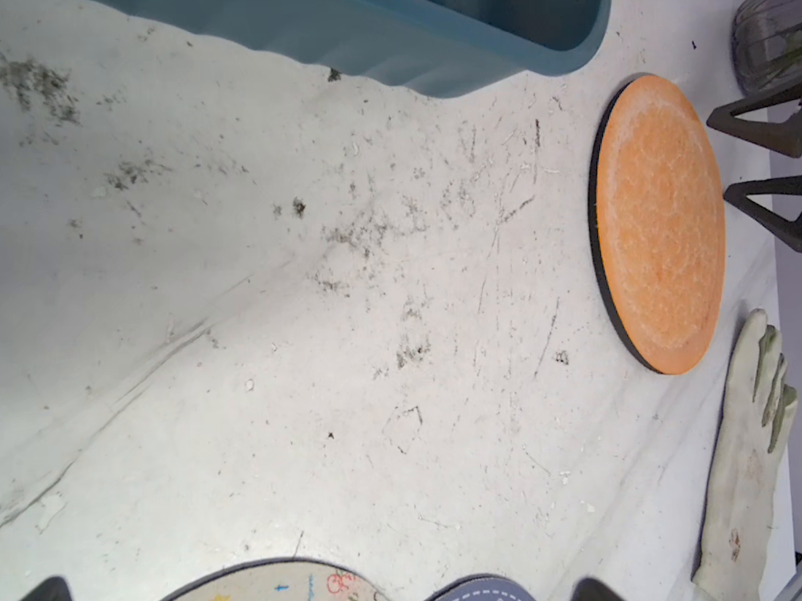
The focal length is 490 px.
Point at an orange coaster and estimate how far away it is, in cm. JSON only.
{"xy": [653, 186], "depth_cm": 37.3}
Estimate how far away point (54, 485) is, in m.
0.16
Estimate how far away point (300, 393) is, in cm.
20.5
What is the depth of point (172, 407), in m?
0.18
